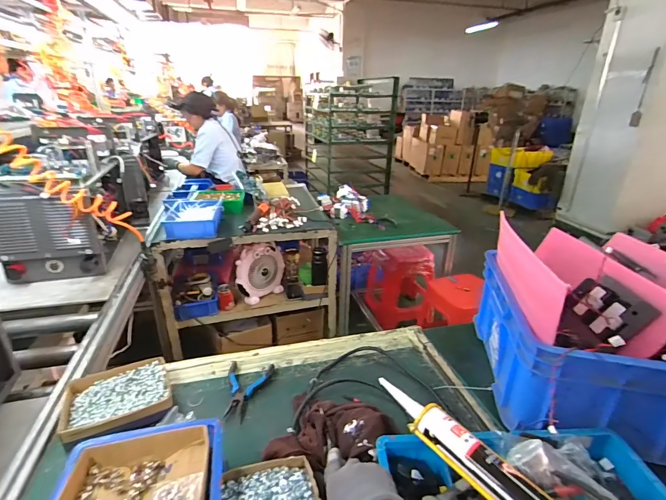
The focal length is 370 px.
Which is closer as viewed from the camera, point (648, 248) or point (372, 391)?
point (372, 391)

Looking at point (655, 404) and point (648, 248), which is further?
point (648, 248)

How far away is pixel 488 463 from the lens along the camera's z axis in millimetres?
496

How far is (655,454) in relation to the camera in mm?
644

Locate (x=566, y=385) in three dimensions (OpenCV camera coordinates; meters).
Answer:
(0.380, 0.221, 0.600)

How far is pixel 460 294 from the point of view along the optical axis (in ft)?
6.267

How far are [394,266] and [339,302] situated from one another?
1.848 ft

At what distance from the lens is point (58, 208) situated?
1103mm

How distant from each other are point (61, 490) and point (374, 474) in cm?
41.0

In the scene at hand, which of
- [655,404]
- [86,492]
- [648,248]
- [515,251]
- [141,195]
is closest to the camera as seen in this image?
[86,492]

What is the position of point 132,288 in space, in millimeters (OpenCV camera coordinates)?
(-683, 133, 1254)

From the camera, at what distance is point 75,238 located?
1147 millimetres

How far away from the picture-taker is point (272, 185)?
233.2 cm

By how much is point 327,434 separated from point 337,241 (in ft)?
3.896

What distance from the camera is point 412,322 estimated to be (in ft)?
7.101

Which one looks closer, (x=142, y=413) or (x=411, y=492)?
(x=411, y=492)

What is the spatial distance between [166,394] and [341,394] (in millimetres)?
355

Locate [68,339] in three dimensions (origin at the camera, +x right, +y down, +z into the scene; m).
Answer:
(-0.967, 0.327, 1.342)

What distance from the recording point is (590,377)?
1.941ft

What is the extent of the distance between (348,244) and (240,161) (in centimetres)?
123.6

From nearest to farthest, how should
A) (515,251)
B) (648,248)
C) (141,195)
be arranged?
(515,251)
(648,248)
(141,195)

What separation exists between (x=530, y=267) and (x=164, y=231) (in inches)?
54.97

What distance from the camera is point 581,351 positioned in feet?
1.906
